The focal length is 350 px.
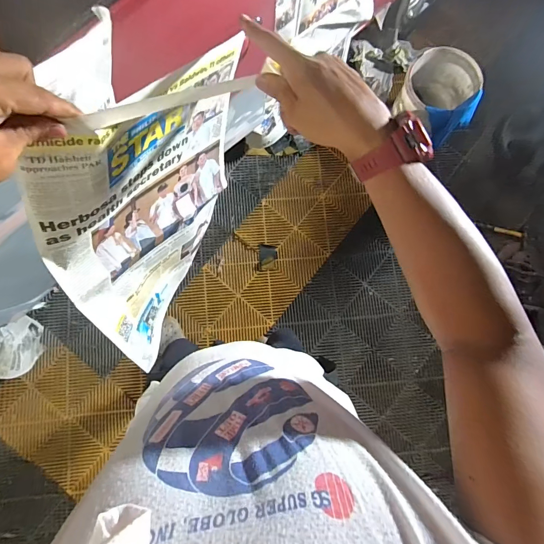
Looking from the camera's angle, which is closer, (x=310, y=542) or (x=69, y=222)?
(x=310, y=542)

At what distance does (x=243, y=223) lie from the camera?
160.3 cm

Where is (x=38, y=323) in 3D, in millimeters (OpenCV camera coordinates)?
(-933, 205, 1414)

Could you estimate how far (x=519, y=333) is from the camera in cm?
31.4

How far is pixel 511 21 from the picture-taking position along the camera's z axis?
5.225 feet

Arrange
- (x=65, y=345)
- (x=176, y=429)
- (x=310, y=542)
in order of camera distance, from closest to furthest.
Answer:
(x=310, y=542) → (x=176, y=429) → (x=65, y=345)

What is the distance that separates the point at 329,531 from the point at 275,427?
0.10 metres

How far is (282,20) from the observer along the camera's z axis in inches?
35.94

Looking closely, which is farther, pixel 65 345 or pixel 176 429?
pixel 65 345

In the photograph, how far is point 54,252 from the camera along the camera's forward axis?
0.41 meters

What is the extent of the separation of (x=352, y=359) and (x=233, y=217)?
0.82 metres

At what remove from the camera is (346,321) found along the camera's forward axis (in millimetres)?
1575

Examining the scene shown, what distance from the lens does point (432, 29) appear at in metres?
1.87

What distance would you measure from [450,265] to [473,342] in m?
0.07

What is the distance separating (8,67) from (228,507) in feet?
1.14

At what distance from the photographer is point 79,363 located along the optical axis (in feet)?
4.78

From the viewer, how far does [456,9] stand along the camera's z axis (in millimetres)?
1762

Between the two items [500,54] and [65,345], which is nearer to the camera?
[65,345]

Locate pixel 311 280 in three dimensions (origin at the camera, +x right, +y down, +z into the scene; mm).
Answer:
(173, 36, 1587)

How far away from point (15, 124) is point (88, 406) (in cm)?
146.8

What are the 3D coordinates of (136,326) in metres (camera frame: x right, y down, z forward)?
(-0.251, 0.099, 0.656)

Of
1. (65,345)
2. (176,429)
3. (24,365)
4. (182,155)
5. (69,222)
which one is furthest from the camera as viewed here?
(65,345)

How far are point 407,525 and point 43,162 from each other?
39.9 centimetres
